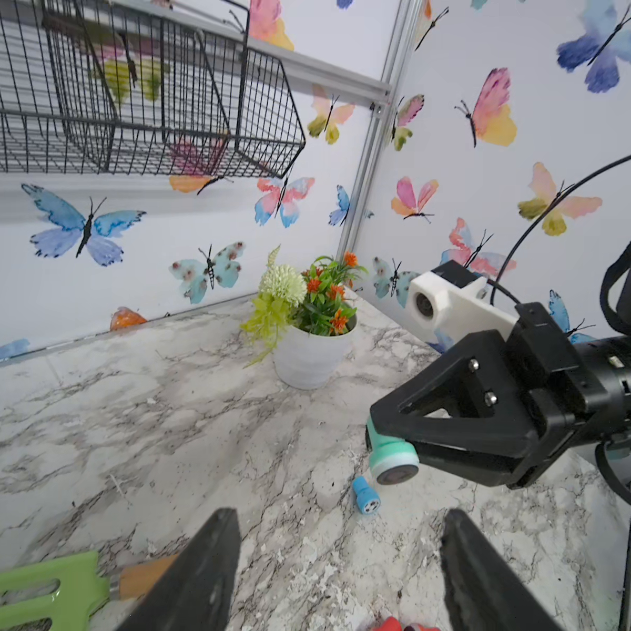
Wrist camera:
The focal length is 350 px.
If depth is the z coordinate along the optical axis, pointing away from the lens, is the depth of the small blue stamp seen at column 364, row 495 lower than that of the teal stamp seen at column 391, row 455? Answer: No.
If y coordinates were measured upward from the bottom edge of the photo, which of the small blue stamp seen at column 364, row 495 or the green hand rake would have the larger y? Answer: The small blue stamp.
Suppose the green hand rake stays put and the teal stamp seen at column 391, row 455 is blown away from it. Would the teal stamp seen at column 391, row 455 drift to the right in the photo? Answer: Yes.
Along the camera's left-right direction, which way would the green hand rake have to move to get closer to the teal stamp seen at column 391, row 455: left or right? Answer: Right.
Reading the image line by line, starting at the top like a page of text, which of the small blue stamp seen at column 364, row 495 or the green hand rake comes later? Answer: The green hand rake.
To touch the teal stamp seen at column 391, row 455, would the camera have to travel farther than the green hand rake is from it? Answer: No.
